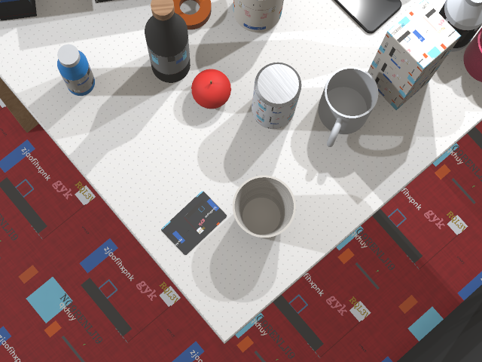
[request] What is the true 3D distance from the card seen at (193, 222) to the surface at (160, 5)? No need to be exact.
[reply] ~34 cm
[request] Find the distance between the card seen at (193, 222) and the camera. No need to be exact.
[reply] ~138 cm
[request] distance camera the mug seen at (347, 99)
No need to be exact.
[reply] ~142 cm
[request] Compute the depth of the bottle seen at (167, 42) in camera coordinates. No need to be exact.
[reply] ~127 cm
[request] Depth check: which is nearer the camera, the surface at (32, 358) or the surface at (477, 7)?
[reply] the surface at (477, 7)
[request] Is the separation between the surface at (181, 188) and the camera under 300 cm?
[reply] yes
